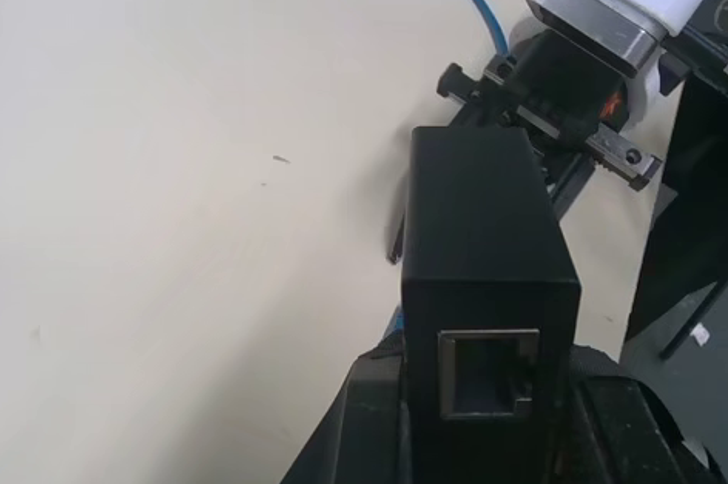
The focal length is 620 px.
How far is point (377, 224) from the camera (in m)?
0.25
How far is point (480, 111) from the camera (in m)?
0.25
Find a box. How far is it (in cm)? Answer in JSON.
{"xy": [485, 253], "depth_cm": 7.4}
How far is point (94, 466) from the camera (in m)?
0.16
